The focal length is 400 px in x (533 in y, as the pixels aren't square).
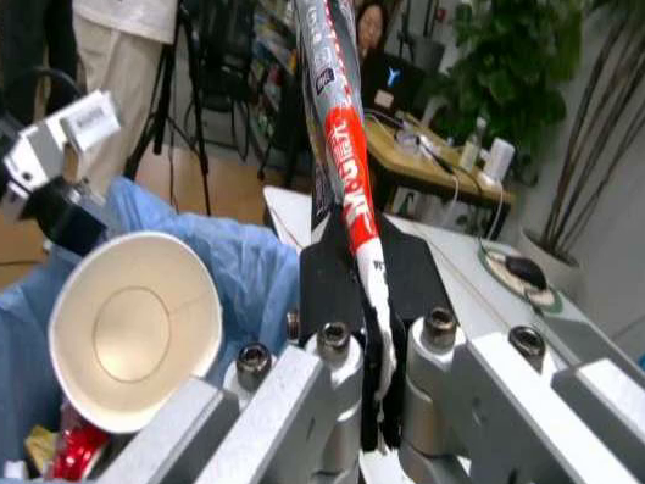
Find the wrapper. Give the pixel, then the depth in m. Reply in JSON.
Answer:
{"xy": [340, 165], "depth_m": 0.115}

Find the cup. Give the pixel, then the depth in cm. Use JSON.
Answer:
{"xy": [133, 327], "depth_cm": 24.3}

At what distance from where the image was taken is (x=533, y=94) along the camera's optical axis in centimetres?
261.3

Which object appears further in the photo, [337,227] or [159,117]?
[159,117]

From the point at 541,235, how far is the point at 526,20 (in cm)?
106.1

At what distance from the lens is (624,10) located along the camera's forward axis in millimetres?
2236

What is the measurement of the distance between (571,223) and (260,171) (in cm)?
211.7

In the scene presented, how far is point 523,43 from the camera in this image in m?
2.615

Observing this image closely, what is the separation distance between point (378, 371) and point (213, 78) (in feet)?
11.512

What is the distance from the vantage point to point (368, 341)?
0.094 meters

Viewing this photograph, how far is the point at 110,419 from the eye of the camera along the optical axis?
0.223m

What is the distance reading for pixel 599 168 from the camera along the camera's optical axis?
2519 millimetres

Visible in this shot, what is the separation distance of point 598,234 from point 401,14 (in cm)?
233.3

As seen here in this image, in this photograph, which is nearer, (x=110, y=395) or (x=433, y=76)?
(x=110, y=395)

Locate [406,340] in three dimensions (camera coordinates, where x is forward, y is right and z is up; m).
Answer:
(0.092, 0.019, -0.017)

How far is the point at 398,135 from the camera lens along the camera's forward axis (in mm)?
1727

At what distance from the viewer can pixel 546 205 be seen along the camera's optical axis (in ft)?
9.307

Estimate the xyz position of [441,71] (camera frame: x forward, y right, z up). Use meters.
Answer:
(3.199, 0.968, 1.038)

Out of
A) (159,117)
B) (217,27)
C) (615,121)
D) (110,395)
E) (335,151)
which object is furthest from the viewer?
(217,27)
